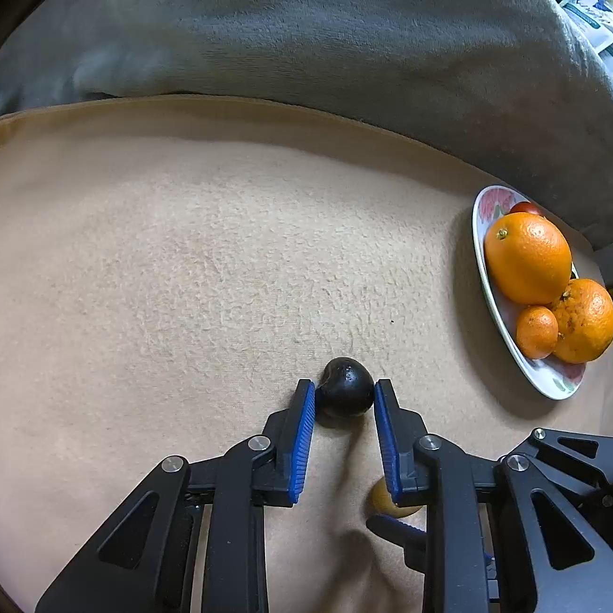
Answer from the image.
The dark fruit at <346, 384> stays put; to reach it, must the floral white plate at <556, 377> move farther from the camera or closer to it? -> closer
If the dark fruit at <346, 384> were picked up and set down at the floral white plate at <556, 377>, which way would it have moved across the image: left or right? -> right
Is the dark fruit at <346, 384> too wide for the robot's fingers, which open to 4.9 cm? Return a boolean. -> false
